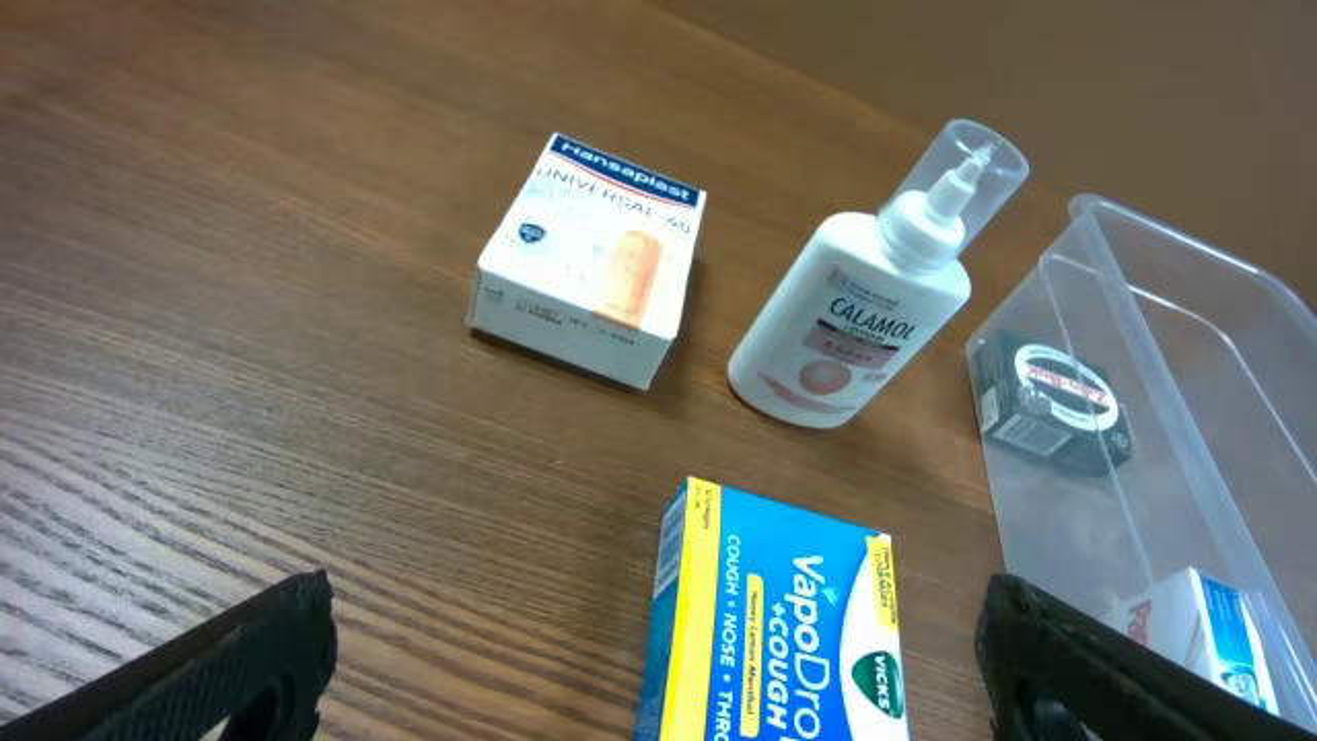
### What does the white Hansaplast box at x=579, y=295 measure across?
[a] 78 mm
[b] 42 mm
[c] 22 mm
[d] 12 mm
[a] 78 mm

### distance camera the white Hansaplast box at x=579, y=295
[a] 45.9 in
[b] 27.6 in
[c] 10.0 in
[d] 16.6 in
[c] 10.0 in

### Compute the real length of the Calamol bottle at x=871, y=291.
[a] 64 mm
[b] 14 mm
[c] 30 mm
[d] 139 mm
[d] 139 mm

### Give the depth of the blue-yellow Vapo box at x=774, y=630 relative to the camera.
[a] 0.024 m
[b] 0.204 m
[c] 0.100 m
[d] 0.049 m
[b] 0.204 m

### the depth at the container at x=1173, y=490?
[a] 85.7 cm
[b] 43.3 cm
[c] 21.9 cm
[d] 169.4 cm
[c] 21.9 cm

